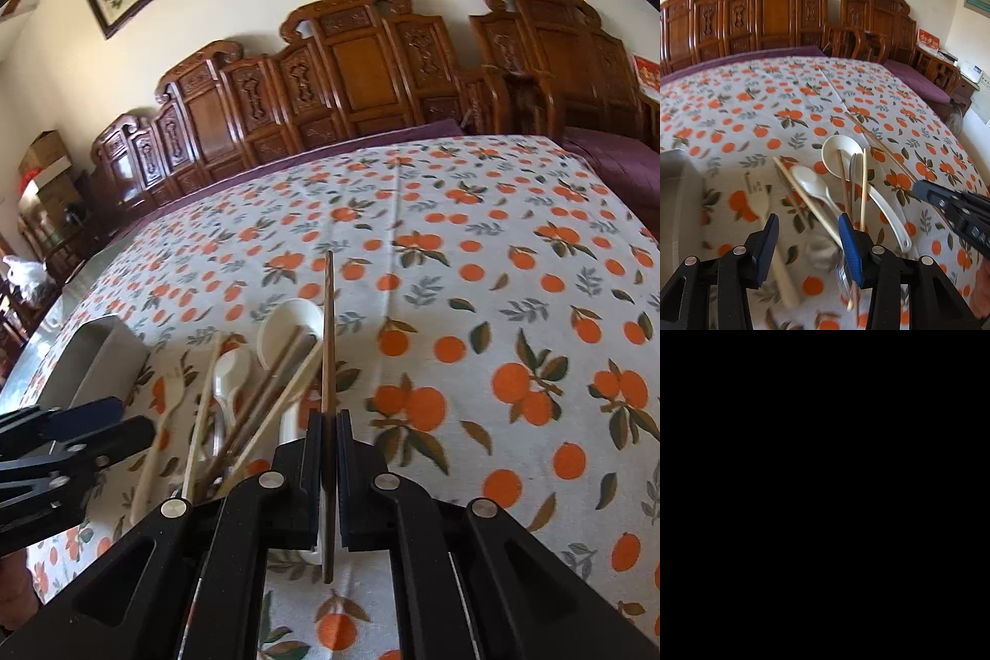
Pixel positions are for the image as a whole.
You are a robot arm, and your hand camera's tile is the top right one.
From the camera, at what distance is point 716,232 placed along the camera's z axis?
15.1cm

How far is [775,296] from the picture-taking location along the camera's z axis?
0.406 ft

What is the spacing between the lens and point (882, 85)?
445 millimetres

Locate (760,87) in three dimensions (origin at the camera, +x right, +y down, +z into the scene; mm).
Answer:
(-144, -181, 344)

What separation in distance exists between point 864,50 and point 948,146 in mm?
538

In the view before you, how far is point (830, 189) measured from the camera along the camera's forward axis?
0.684ft

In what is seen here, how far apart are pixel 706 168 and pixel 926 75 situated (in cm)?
150.0

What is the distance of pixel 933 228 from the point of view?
0.638 feet

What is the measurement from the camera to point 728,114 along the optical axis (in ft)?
0.901

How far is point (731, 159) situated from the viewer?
21.4 cm

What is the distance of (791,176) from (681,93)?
434mm

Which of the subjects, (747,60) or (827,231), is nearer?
(827,231)

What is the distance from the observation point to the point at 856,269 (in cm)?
6.8

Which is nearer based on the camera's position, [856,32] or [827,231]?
[827,231]

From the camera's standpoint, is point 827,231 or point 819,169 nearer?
point 827,231

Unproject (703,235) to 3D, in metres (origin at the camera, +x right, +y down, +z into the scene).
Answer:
(-0.136, 0.078, 0.145)

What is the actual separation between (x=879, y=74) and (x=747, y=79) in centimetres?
43.0
